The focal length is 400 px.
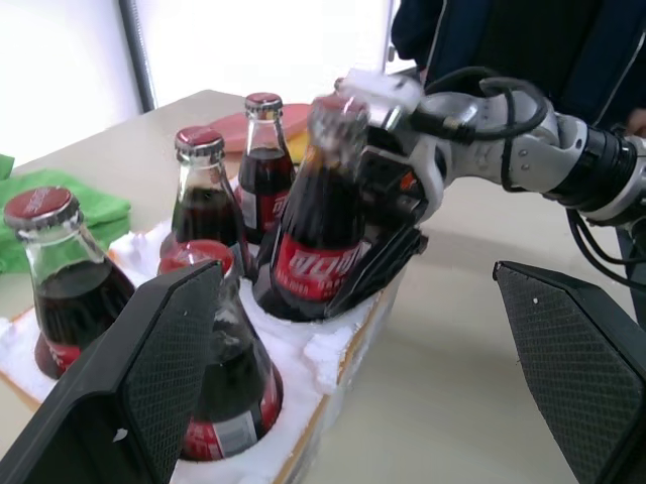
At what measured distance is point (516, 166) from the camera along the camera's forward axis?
11.21 inches

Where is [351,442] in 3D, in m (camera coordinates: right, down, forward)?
(0.020, 0.139, 0.275)

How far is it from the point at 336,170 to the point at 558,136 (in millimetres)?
184

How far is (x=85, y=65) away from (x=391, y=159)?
89.1 centimetres

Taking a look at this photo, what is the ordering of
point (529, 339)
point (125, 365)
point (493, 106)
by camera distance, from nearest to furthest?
point (125, 365)
point (529, 339)
point (493, 106)

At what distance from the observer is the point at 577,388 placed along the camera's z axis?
0.228 feet

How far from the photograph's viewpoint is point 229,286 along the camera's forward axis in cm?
14.3

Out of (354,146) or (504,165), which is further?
(504,165)

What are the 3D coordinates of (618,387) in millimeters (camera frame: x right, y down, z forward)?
(45, 22, 60)

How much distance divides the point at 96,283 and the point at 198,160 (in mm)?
90

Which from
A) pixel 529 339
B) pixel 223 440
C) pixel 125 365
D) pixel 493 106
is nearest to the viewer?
pixel 125 365

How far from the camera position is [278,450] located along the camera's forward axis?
0.179 m

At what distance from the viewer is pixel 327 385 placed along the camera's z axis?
198mm

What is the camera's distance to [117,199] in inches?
18.91

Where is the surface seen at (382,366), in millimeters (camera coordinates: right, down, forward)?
(48, 101, 323)

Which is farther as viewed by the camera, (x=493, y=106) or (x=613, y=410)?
(x=493, y=106)

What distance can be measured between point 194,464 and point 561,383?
156 millimetres

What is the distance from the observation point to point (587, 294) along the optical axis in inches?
2.82

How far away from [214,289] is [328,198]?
11.5 cm

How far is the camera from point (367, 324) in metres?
0.246

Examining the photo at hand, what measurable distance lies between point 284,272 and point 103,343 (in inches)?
6.54

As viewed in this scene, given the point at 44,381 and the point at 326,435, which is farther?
the point at 326,435

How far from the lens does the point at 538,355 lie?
0.083 meters
